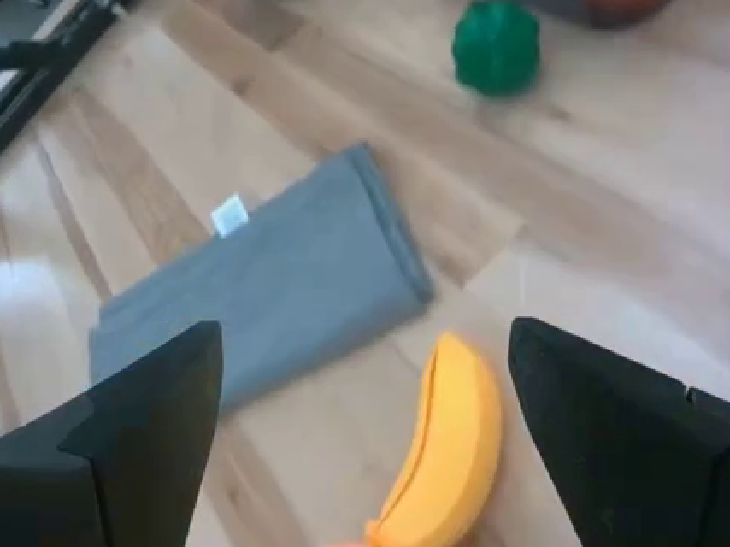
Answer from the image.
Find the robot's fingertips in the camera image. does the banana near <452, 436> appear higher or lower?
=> The banana near <452, 436> is lower in the camera image.
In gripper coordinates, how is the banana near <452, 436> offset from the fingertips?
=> You'd move 4.4 cm to the right, 9.3 cm down and 8.4 cm forward.
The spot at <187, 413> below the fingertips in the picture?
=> Yes.
